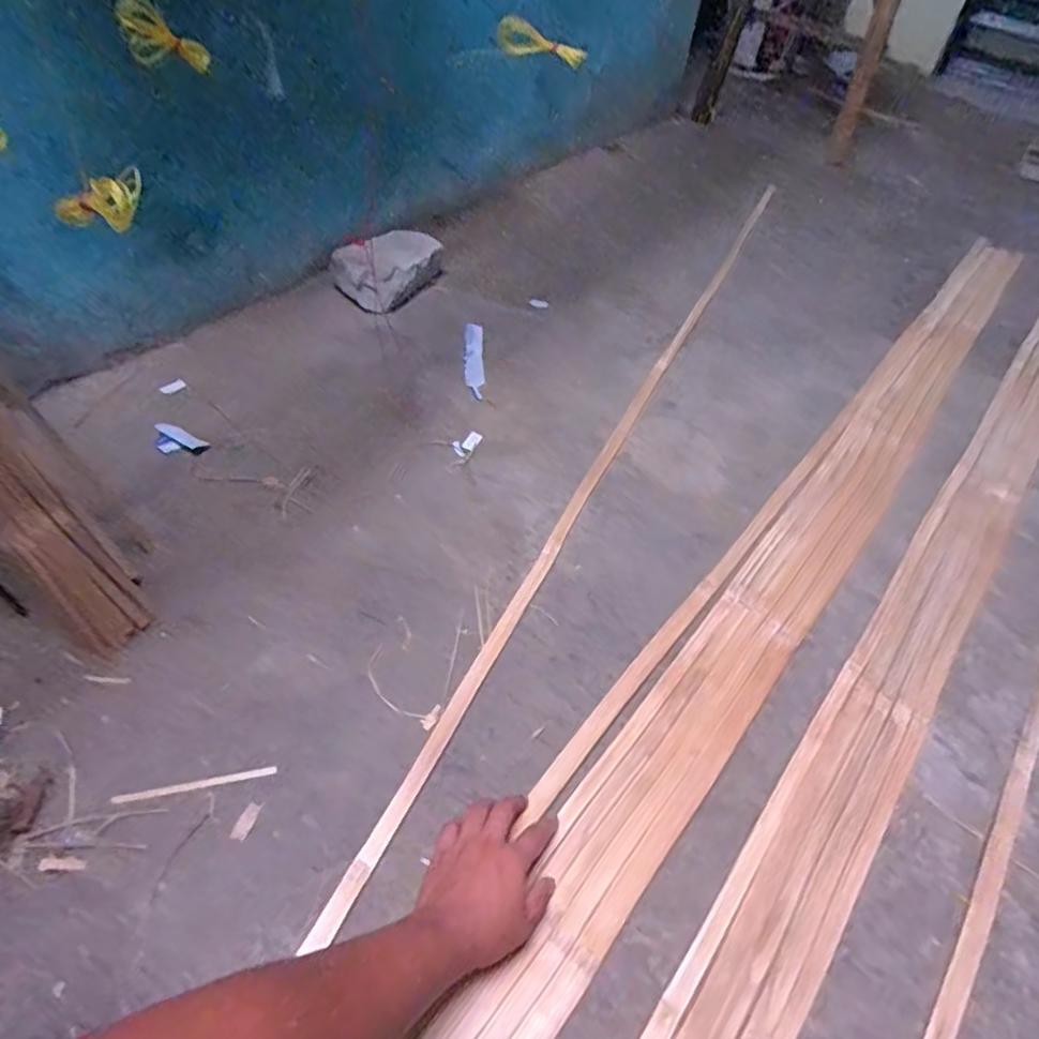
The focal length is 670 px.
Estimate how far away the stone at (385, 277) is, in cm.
126.5
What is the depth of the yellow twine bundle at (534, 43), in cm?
72.4
